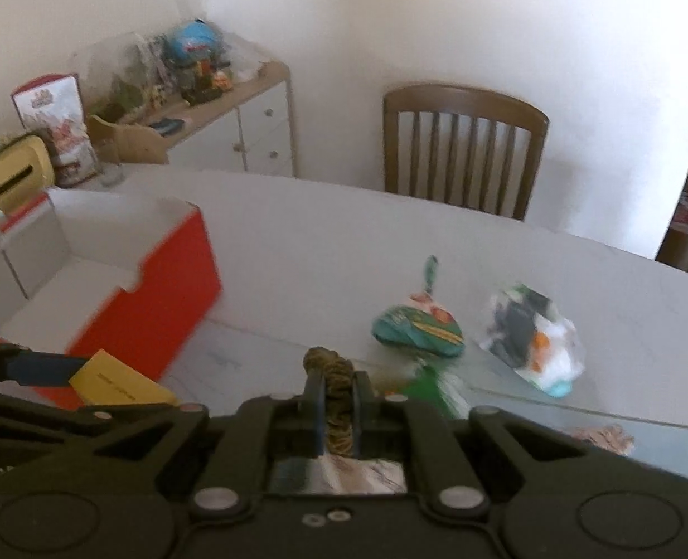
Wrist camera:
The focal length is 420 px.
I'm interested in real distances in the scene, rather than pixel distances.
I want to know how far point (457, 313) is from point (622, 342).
roughly 187 mm
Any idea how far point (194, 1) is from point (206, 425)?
roughly 1382 mm
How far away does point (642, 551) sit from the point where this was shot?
roughly 36 mm
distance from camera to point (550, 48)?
roughly 864 mm
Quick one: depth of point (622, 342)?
roughly 361 mm
